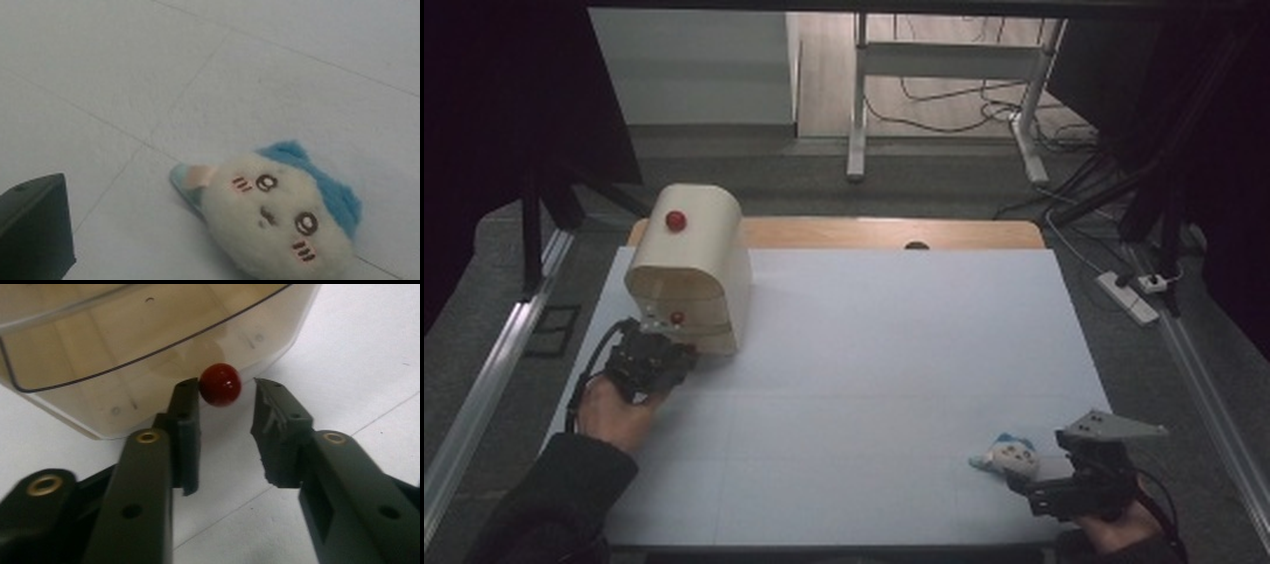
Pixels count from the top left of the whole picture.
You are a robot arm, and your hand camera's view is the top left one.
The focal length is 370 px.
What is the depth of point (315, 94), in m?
0.201
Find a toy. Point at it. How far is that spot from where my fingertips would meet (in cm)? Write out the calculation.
Where the fingertips would meet: pixel (243, 185), depth ≈ 11.2 cm
Toy: pixel (277, 216), depth ≈ 13.6 cm
Ahead = object depth - fingertip depth = 13.6 - 11.2 = 2.4 cm
Right of the fingertips ≈ 1.4 cm
Down from the fingertips ≈ 1.3 cm
Total distance = √(ahead² + right² + down²) = √(2.4² + 1.4² + 1.3²) = 3.1 cm
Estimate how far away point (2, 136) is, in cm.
21.2
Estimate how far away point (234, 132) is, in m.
0.195
